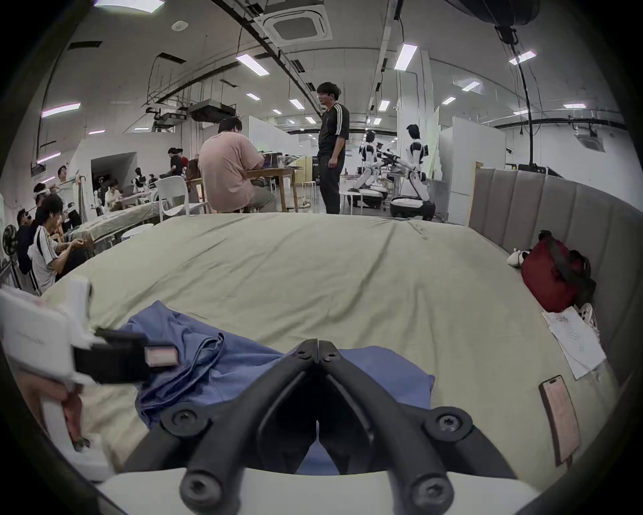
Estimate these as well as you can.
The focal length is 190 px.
**Question:** From the spot at pixel column 481, row 286, how far is the spot at pixel column 300, row 235? (Unit: meters) Leave out the unit.
**Answer:** 0.59

**Question:** How far away does the spot at pixel column 165, row 164 sit from the point where this was shot? (Unit: meters) Leave out the unit.
**Answer:** 4.94

**Question:** which is deeper the spot at pixel column 425, row 160 or the spot at pixel column 300, row 235
**Answer:** spot at pixel column 425, row 160

**Question:** Does the spot at pixel column 400, row 162 fall at a range of less than 2 m from the camera?
**Answer:** No

**Question:** So how far away from us is the spot at pixel column 228, row 176 in this picture? (Unit: meters) Leave out the unit.
**Answer:** 1.33

**Question:** Give the depth of the spot at pixel column 332, row 173 relative to the camera. (Unit: meters) Leave out the unit.
**Answer:** 1.87

